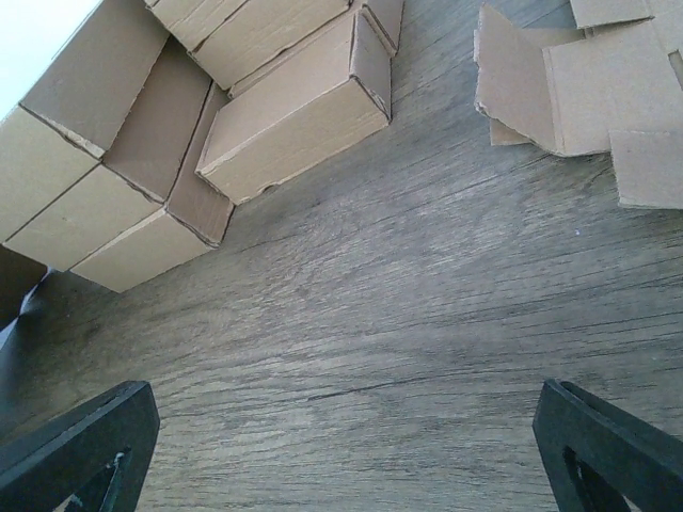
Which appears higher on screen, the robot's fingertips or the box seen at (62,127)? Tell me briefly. In the image, the box seen at (62,127) appears higher than the robot's fingertips.
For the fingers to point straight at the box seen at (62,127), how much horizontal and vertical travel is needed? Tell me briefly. Approximately 208 mm left and 29 mm up.
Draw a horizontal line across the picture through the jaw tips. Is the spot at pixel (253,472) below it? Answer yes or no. Yes.
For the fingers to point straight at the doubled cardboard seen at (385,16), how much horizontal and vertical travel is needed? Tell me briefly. Approximately 35 mm right and 109 mm up.
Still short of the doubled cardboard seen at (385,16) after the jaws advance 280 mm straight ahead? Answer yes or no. Yes.
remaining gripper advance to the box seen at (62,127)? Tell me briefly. Estimated 239 mm.
